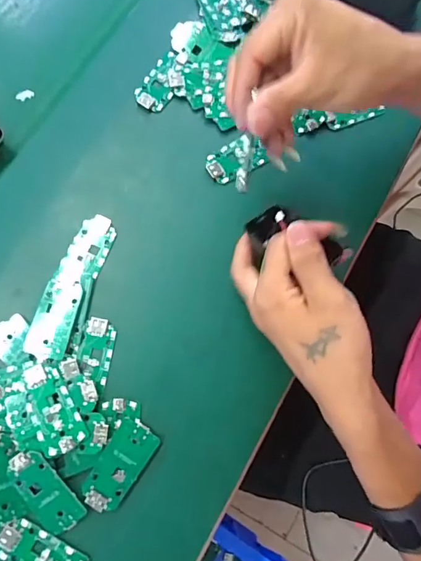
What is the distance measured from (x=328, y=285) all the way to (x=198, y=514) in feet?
0.642

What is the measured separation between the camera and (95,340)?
335 mm

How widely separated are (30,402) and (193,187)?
0.216 metres

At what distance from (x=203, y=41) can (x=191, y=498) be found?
393 mm

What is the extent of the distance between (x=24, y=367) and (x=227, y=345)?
158 millimetres

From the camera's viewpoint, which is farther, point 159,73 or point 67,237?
point 159,73

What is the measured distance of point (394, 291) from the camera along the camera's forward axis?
0.526 metres

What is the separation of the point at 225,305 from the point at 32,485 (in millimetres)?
199

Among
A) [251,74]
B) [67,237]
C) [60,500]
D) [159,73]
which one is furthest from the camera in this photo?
[159,73]

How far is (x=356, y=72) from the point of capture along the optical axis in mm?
262

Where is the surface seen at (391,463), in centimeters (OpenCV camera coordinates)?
(11.1, 11.3, 26.0)

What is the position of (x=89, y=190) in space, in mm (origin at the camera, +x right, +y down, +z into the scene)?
(-104, -77, 365)

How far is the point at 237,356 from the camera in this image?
35.1 centimetres

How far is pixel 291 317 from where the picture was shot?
0.874 ft

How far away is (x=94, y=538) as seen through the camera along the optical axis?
0.306 metres

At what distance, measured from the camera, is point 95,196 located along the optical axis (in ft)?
1.195

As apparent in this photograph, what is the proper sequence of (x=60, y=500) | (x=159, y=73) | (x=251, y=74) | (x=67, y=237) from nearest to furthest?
(x=251, y=74)
(x=60, y=500)
(x=67, y=237)
(x=159, y=73)

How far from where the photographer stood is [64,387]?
316 millimetres

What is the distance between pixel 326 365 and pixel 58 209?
249 millimetres

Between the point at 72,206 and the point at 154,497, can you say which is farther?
the point at 72,206

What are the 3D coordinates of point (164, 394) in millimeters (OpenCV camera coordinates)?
(-36, 90, 334)

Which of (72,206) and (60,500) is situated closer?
(60,500)

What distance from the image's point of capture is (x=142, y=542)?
1.013ft
